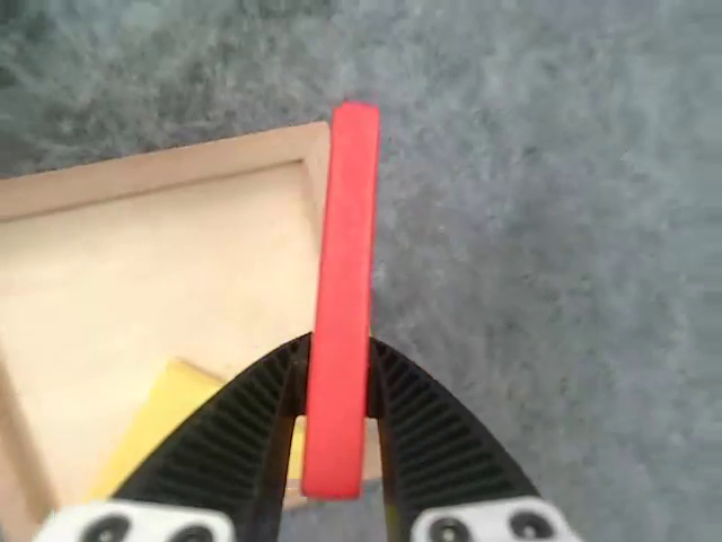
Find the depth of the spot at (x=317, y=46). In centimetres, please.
~16.0 cm
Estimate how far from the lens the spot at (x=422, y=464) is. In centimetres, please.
~8.7 cm
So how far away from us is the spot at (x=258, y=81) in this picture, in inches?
~6.2 in
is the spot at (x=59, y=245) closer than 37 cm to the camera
yes
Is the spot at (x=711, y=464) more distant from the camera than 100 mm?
yes
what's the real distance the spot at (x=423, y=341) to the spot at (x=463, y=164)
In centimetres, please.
~6.5 cm
